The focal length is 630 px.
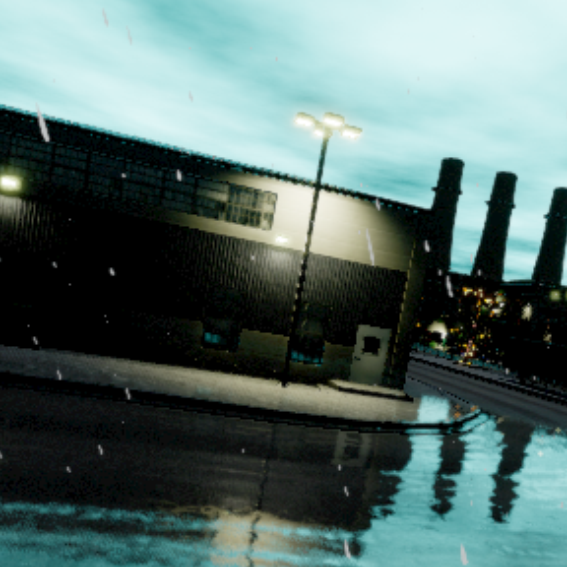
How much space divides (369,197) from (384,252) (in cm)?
232

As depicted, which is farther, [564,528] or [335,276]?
[335,276]

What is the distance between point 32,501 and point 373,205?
66.5ft

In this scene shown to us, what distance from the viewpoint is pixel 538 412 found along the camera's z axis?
31.5 m

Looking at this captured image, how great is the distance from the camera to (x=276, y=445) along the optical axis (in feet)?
46.3

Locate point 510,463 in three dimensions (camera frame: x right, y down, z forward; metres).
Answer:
(6.38, 5.04, 16.50)

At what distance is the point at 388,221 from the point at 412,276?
2.49 metres

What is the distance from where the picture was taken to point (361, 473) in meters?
12.8

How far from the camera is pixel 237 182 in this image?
1010 inches

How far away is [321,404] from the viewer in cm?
2019

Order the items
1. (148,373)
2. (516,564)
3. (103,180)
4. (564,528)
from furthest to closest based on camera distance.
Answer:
(103,180) > (148,373) > (564,528) > (516,564)

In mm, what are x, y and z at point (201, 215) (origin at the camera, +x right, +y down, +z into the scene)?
(-3007, -2449, 25574)

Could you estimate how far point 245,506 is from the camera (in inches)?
373

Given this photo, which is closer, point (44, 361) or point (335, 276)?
point (44, 361)

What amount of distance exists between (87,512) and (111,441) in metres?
3.90

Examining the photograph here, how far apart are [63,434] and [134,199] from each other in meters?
14.4

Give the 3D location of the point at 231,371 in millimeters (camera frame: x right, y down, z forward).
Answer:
(-1991, 3650, 25520)

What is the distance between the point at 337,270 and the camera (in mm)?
26213

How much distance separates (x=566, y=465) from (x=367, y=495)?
31.0 feet

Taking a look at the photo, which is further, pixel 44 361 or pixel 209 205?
pixel 209 205

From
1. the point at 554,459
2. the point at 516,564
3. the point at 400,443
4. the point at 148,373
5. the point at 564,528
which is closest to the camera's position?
the point at 516,564

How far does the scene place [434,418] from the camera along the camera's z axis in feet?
69.3

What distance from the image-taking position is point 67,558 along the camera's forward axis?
6.85 meters
